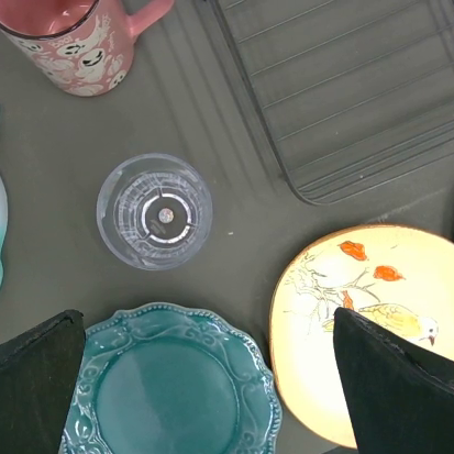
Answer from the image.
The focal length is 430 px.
Down or up in the picture: which way must the pink mug seen at (x=79, y=41) go to end up at the teal scalloped plate seen at (x=174, y=418)? Answer in JSON. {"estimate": "down"}
Horizontal direction for moving the pink mug seen at (x=79, y=41) to the teal scalloped plate seen at (x=174, y=418)? (left/right)
Answer in JSON. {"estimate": "right"}
Holding the dish rack seen at (x=357, y=92) in place, would the gripper need a rightward shift to come in line with it? Answer in JSON. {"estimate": true}
For the dish rack seen at (x=357, y=92) to reach the teal scalloped plate seen at (x=174, y=418), which vertical direction in the image does it need to move? Answer in JSON. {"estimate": "down"}
